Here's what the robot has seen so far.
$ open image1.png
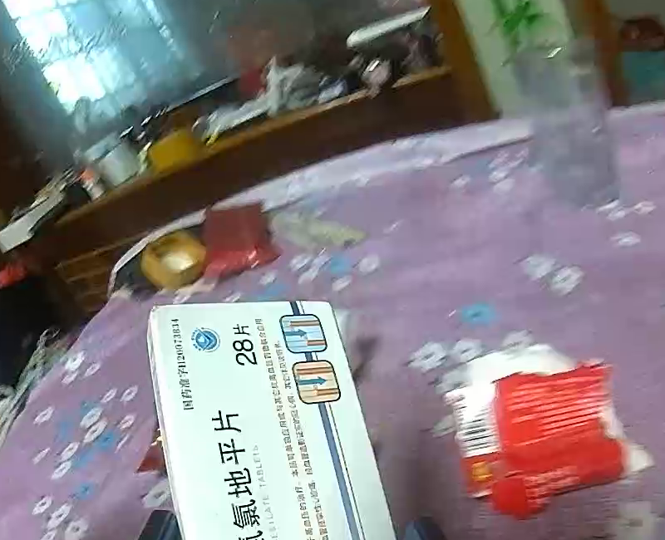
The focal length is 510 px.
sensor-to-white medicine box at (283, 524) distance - 98 mm
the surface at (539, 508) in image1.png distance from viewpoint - 204 mm
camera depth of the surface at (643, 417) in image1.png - 229 mm
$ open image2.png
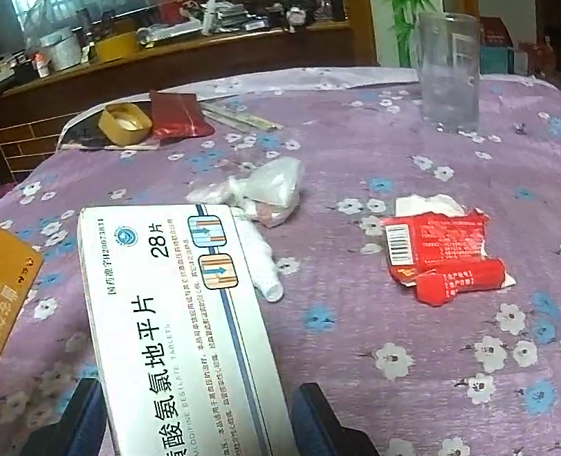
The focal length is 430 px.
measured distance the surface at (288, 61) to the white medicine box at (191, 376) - 887 mm
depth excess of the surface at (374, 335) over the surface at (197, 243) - 129 mm
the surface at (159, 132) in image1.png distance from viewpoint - 1075 mm
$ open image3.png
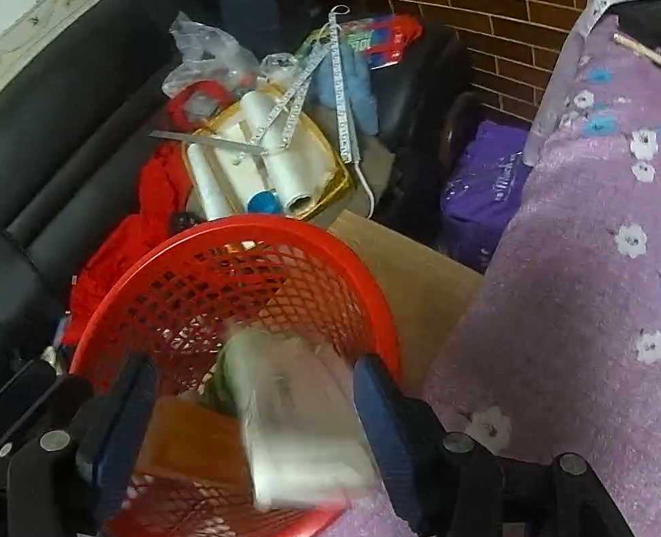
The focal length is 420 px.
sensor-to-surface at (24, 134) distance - 729 mm
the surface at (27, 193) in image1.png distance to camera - 1304 mm
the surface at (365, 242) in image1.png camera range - 524 mm
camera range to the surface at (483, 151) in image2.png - 469 mm
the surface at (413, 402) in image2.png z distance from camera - 213 mm
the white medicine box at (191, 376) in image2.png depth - 103 mm
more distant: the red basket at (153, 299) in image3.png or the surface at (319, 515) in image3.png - the red basket at (153, 299) in image3.png
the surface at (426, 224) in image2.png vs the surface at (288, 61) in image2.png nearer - the surface at (426, 224) in image2.png
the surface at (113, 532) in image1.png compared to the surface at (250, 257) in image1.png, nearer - the surface at (113, 532) in image1.png
